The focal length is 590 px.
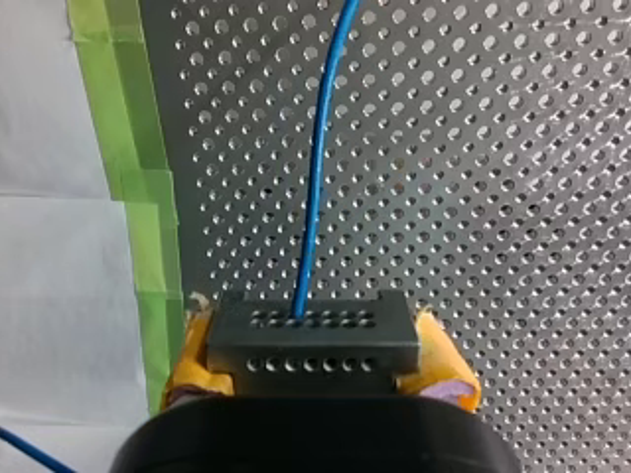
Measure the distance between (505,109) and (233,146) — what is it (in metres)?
0.197

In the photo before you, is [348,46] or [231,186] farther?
[231,186]

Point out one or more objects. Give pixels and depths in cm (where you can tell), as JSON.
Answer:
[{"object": "table", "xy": [523, 198], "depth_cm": 45.1}, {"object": "connector", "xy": [312, 341]}, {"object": "blue cable", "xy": [316, 198]}]

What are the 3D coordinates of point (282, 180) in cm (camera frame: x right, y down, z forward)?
(-2.5, -4.3, 45.4)

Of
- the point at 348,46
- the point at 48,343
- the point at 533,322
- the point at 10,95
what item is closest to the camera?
the point at 348,46

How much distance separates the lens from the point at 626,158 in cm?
43.2

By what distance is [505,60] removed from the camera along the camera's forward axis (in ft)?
1.348

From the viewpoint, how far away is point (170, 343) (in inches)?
20.50

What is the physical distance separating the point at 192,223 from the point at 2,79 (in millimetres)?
171

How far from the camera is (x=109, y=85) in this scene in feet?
1.411

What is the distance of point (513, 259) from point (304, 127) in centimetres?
19.2

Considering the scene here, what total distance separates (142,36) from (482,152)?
0.253 m

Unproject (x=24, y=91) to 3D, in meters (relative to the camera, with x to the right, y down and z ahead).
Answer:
(-0.214, -0.107, 0.437)

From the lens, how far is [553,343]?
19.62 inches

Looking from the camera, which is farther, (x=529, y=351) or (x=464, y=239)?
(x=529, y=351)

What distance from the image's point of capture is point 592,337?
0.494 meters

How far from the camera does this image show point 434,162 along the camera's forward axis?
440 mm

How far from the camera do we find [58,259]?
49.7 centimetres
